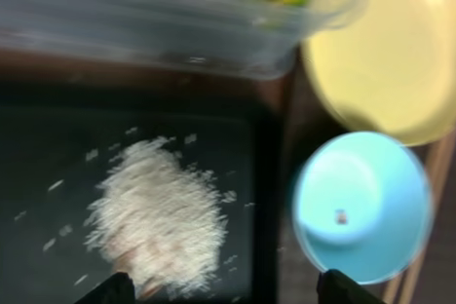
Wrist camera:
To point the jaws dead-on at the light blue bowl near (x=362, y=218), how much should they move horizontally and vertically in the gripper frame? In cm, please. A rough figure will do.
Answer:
Right by 13 cm / down by 9 cm.
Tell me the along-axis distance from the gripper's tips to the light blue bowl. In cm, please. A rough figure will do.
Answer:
18 cm.
